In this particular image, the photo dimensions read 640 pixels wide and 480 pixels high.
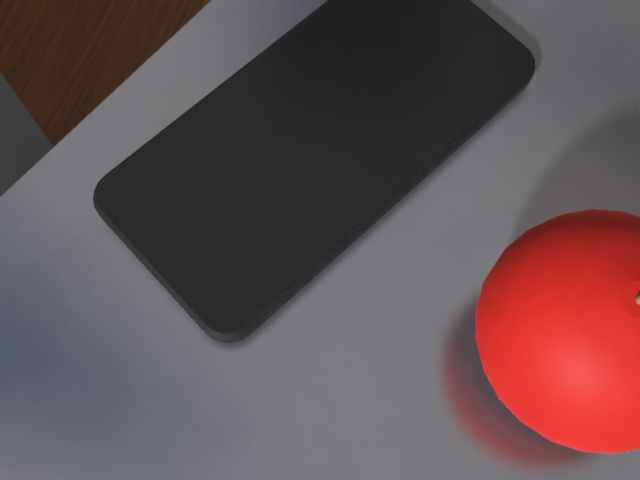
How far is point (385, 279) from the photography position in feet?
0.817

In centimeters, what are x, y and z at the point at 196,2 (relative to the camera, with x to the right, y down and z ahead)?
(-16.8, -32.4, 105.3)

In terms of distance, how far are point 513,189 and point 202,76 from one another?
11.6 centimetres

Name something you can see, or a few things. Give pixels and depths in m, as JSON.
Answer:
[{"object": "phone", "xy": [307, 151], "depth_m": 0.256}]

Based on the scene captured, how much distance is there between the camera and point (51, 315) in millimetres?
245

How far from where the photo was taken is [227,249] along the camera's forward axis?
0.244 m

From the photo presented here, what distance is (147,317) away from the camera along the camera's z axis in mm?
245

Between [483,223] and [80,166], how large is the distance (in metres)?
0.137

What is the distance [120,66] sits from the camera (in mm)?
1018

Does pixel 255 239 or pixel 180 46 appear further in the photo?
pixel 180 46

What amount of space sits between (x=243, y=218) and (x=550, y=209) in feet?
0.335

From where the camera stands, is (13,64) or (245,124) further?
(13,64)

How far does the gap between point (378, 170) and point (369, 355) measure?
60 millimetres

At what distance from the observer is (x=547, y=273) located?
193 millimetres

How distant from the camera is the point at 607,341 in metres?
0.182

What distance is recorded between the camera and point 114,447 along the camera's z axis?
23.1 cm

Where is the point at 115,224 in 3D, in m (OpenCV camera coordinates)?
(-0.065, -0.005, 0.247)

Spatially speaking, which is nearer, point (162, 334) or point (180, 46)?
point (162, 334)
